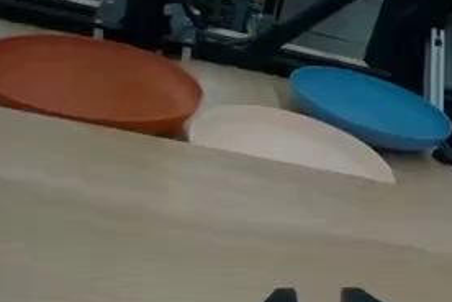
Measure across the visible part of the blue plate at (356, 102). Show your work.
Actual size ≈ 19.3 cm
Edges: (290, 78), (442, 139)
Apparent size = √((442 - 290)² + (139 - 78)²) = 164 px
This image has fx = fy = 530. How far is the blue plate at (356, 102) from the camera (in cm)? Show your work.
Distance = focal length · actual size / apparent size = 530 · 19.3 / 164 = 62.4 cm
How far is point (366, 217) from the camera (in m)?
0.355
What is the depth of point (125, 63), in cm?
54.5
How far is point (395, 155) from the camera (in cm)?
58.2
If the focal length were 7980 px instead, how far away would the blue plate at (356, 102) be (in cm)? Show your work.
Distance = focal length · actual size / apparent size = 7980 · 19.3 / 164 = 939.1 cm
